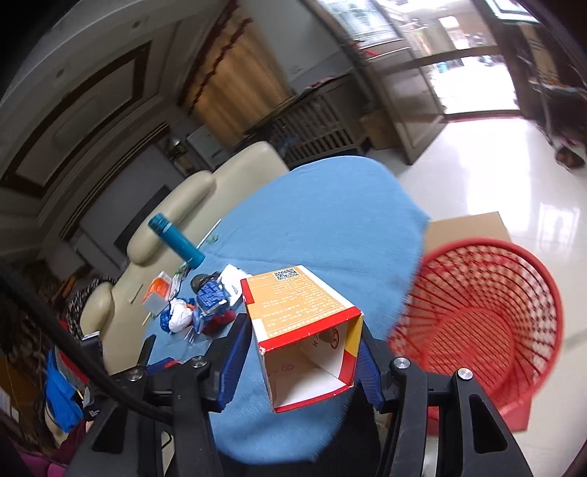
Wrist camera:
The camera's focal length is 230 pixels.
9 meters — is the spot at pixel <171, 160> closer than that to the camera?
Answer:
Yes.
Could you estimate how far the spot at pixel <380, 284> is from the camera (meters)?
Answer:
Approx. 0.247 meters.
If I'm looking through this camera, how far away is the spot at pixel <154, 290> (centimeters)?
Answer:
Approx. 62.2 centimeters.
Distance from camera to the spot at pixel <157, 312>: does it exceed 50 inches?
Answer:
No.
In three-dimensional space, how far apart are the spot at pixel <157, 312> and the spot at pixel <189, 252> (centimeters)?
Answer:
Approx. 24.1 centimeters.
